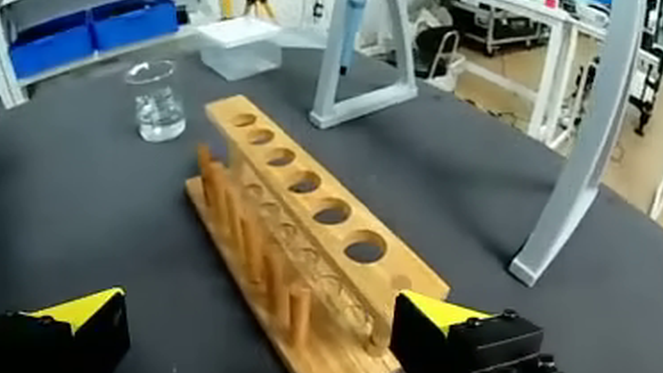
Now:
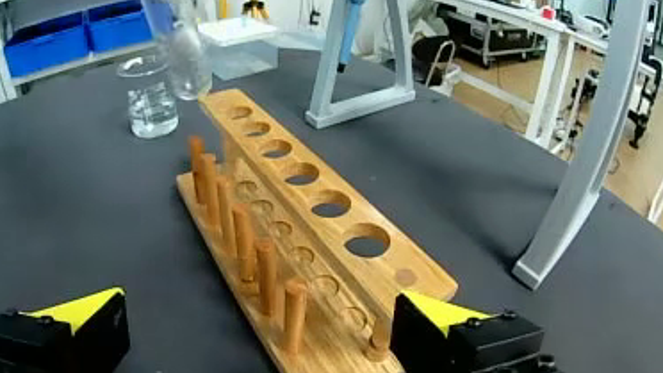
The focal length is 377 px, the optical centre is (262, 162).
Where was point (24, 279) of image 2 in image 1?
[36, 284]
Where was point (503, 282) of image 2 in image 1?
[501, 280]
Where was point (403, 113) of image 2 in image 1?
[405, 111]
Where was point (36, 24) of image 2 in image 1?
[40, 24]
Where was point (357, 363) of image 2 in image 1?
[358, 358]
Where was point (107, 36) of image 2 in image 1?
[111, 35]
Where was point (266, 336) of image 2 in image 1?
[273, 334]
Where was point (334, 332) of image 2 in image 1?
[337, 330]
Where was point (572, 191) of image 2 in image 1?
[569, 188]
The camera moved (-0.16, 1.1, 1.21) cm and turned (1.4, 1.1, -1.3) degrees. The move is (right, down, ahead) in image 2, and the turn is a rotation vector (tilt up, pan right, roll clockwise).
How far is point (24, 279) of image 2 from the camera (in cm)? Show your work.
Same point in image 1: (36, 284)
Lens distortion: too large to triangulate
Depth ≈ 25.3 cm
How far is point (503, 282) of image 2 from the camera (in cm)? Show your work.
Same point in image 1: (501, 280)
Lens distortion: too large to triangulate
Depth ≈ 22.4 cm
